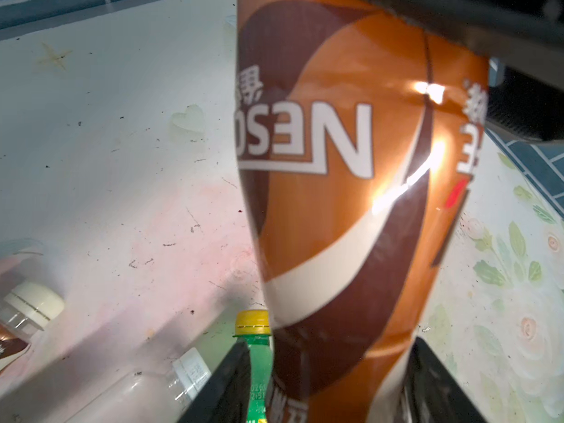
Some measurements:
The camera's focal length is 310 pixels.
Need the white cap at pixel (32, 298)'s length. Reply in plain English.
About 3.3 cm.

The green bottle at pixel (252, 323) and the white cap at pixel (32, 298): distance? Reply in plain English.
Best guess: 14.8 cm.

